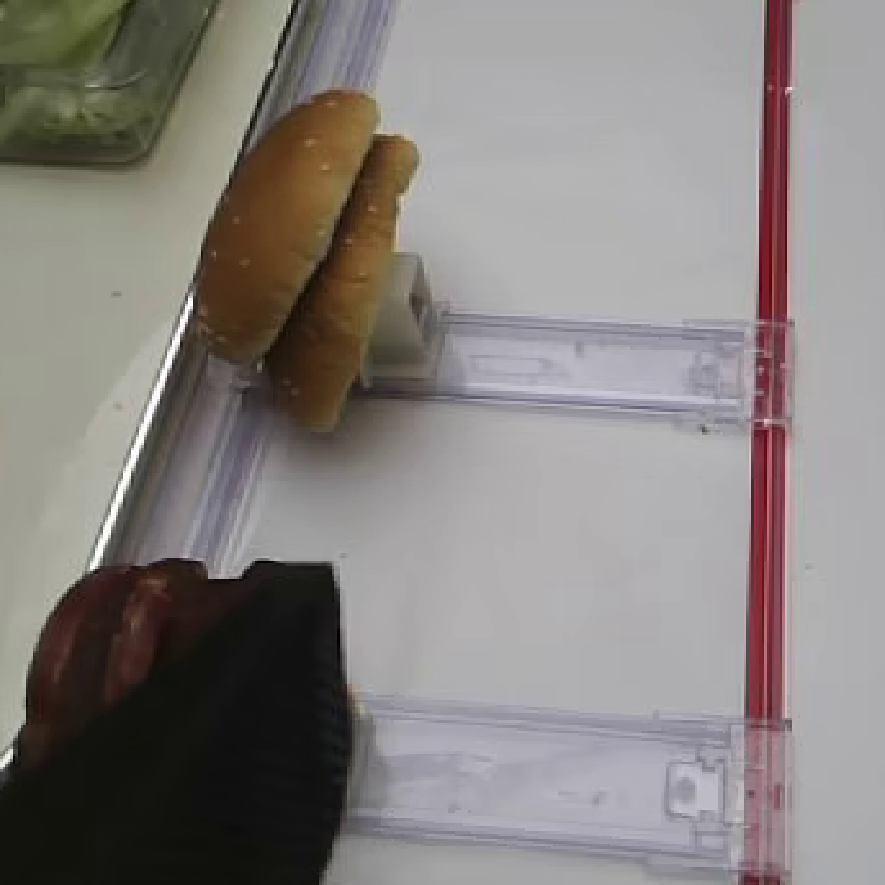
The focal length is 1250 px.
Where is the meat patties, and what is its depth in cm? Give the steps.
Position in the image: (117, 636)
Edge pixels: (25, 707), (189, 561)
Size in the image = √((189 - 25)² + (707 - 561)²) = 220 px
Physical size ≈ 4.9 cm
Depth = focal length × physical size / size in the image = 1250 × 4.9 / 220 = 27.8 cm
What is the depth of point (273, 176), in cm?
33.4
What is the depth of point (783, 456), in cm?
38.7
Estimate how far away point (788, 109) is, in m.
0.476
